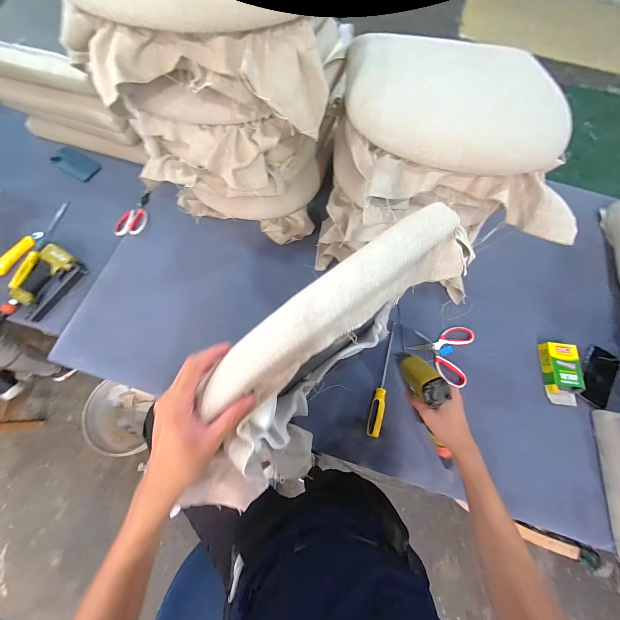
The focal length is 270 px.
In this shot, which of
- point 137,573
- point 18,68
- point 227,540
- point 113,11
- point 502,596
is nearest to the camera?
point 137,573

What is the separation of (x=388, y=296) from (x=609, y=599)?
1761 mm

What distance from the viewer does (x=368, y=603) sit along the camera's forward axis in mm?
289

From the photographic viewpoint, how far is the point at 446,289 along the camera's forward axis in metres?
0.782

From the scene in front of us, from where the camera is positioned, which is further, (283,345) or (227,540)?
(227,540)

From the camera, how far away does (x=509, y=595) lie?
0.332 m

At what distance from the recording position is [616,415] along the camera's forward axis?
0.641 meters

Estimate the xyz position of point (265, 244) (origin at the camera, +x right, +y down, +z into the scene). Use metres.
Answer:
(-0.135, -0.200, 0.828)

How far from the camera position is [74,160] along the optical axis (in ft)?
2.926

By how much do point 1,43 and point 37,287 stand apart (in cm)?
59.5

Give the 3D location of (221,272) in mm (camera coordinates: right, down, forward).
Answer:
(-267, -112, 817)

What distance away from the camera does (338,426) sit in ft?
2.195

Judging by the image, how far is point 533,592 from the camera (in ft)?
1.039

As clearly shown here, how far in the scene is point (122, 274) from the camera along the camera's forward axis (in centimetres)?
75.1

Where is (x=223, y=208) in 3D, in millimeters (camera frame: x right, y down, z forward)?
(-264, -308, 829)

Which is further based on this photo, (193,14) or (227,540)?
(227,540)

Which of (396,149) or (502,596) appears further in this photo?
(396,149)

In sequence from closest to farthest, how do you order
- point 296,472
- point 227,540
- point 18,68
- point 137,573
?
1. point 137,573
2. point 227,540
3. point 296,472
4. point 18,68

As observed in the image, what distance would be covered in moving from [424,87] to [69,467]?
190.6 centimetres

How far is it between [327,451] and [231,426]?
44.7cm

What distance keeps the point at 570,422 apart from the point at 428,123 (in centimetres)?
78.2

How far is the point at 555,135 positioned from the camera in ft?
1.654

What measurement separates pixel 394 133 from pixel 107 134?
85.4 centimetres
